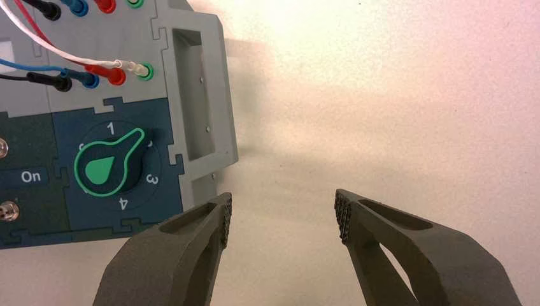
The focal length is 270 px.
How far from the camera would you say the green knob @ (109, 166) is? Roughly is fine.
0.20 m
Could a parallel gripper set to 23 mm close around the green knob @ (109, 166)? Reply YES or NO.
NO
